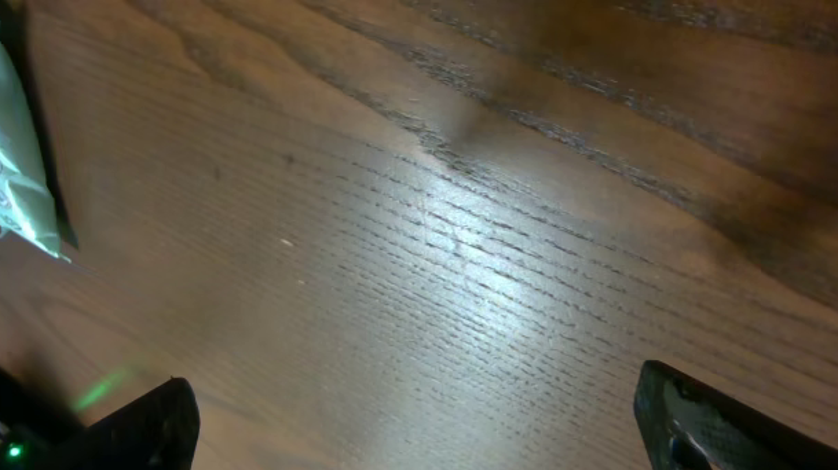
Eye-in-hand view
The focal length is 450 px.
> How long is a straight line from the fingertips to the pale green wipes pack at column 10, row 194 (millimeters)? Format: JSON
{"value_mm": 234}
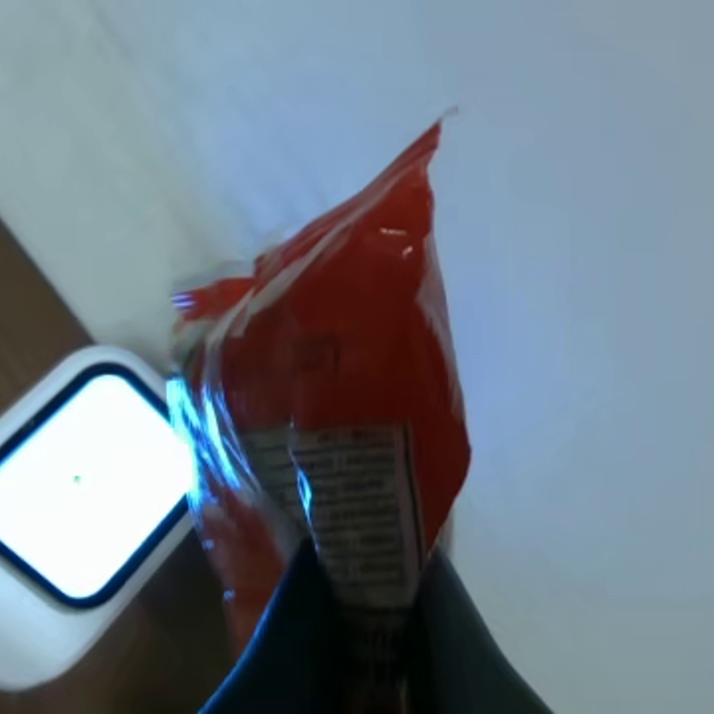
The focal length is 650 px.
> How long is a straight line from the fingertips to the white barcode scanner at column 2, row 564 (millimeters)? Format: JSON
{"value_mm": 196}
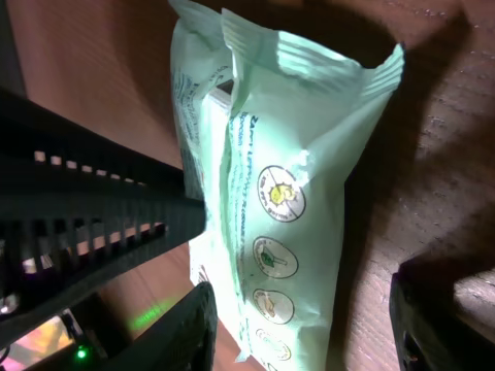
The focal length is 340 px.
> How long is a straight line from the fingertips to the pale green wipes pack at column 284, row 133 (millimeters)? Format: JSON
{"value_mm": 49}
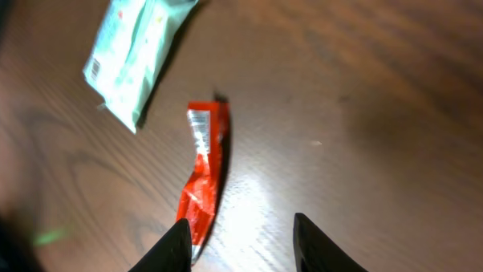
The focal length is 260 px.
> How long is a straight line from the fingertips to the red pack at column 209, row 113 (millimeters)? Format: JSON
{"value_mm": 121}
